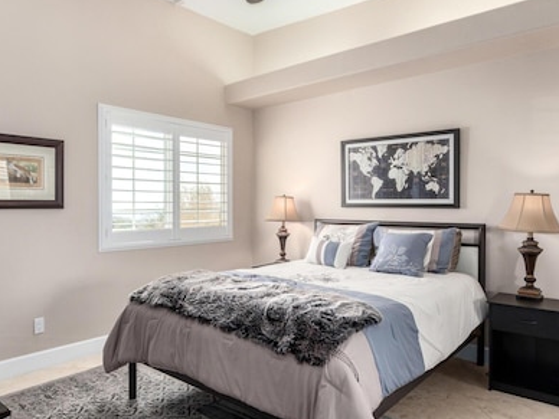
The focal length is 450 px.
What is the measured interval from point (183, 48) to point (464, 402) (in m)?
4.04

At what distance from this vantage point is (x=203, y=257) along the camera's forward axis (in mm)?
4863

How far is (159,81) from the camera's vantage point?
4409mm

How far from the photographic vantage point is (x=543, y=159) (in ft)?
11.5

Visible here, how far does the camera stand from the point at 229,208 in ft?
16.9

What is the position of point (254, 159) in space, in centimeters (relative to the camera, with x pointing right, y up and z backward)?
(-31, 61, -544)

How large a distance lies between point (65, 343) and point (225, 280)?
5.90ft

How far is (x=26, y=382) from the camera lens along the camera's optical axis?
3256 mm

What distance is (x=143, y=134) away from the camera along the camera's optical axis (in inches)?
167

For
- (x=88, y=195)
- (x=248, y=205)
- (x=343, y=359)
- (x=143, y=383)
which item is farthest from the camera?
(x=248, y=205)

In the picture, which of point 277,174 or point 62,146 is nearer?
point 62,146

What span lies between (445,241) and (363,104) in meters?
1.62

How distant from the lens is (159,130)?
4.39 metres

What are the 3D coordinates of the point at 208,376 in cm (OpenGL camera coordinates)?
(-38, -89, -239)

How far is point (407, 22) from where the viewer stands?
4.30 meters

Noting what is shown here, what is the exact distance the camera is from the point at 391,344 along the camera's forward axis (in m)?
2.30

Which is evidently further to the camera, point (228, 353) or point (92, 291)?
point (92, 291)

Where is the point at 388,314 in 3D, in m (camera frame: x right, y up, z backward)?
(0.57, -0.55, -2.38)

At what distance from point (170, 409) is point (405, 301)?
1606mm

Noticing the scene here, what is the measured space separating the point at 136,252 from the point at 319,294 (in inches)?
92.8

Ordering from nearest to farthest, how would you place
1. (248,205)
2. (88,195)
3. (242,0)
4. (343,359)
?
(343,359) < (88,195) < (242,0) < (248,205)

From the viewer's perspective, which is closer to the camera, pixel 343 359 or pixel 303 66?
pixel 343 359

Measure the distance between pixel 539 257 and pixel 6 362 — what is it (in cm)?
413
